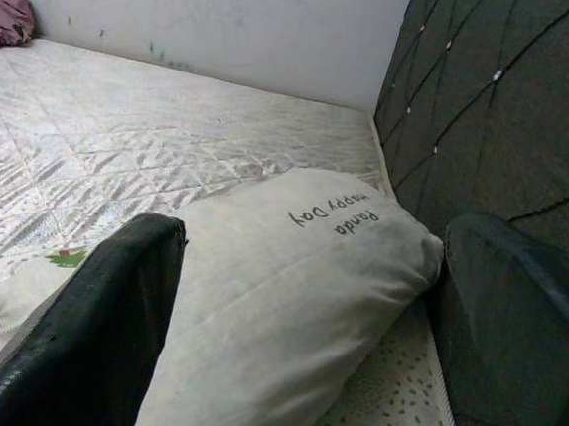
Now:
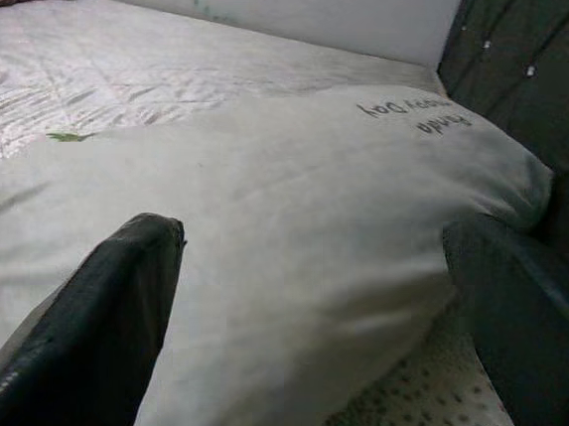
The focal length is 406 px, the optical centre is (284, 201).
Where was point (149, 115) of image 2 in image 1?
[115, 187]
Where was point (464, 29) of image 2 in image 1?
[393, 87]
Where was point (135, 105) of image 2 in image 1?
[102, 177]
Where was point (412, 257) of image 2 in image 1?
[324, 348]
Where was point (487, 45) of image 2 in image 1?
[408, 111]
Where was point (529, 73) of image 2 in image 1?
[435, 151]
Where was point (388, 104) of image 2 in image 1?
[314, 209]
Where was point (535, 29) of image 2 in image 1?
[438, 114]
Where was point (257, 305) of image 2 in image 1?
[215, 408]
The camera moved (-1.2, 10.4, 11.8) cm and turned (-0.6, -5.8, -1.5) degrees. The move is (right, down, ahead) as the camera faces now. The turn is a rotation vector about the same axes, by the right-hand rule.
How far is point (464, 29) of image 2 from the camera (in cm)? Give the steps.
Match in image 1: (393, 87)
Lens distortion: small
Without the rotation = (393, 87) rotated by (0.6, 5.8, 1.5) degrees = (442, 82)
Parallax in y = 82 − 29 = 53 px
Pixels from centre = 82 − 201 = -119 px
Depth = (focal length × move down − pixels from centre × move ahead) / parallax = (406 × 10.4 − (-119) × 11.8) / 53 = (4222.4 − (-1404.2)) / 53 = 5626.6 / 53 = 106.2 cm
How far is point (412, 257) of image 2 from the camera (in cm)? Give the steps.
Match in image 1: (324, 348)
Lens distortion: small
Without the rotation = (324, 348) rotated by (0.6, 5.8, 1.5) degrees = (362, 347)
Parallax in y = 347 − 257 = 90 px
Pixels from centre = 347 − 201 = 146 px
Depth = (focal length × move down − pixels from centre × move ahead) / parallax = (406 × 10.4 − 146 × 11.8) / 90 = (4222.4 − 1722.8) / 90 = 2499.6 / 90 = 27.8 cm
